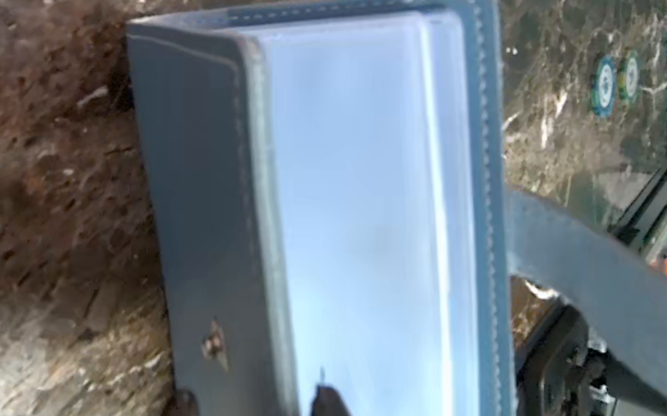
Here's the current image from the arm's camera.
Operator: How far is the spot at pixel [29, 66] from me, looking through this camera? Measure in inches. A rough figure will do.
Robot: 4 in
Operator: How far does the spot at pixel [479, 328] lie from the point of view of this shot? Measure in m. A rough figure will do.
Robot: 0.12 m
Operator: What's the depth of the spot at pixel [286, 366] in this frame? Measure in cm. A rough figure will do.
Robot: 8 cm
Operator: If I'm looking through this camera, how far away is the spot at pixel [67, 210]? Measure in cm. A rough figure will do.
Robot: 12 cm
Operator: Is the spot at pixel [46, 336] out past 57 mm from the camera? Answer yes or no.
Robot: yes
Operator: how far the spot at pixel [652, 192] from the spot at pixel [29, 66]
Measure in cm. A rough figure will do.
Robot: 55 cm
